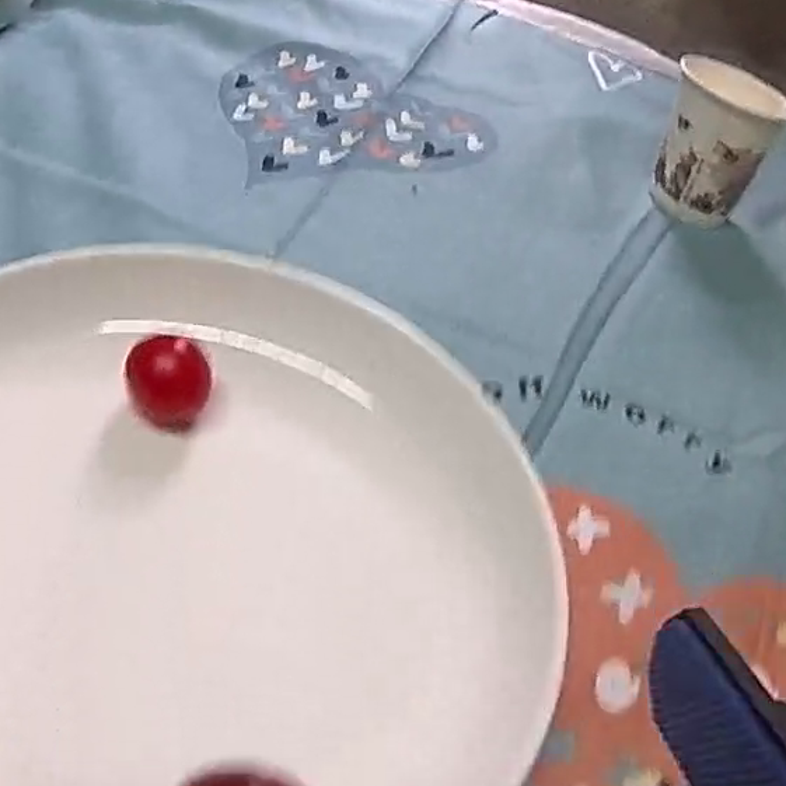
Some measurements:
The cherry tomato seen at (167, 371) is fixed in place; which horizontal direction should the white plate seen at (322, 587) be shifted to reach it?
Left.
Looking at this image, is the cherry tomato seen at (167, 371) too wide for a gripper whose fingers open to 4.1 centimetres?
No.
In the image, does the white plate seen at (322, 587) appear up or down from the cherry tomato seen at (167, 371)?
Down.
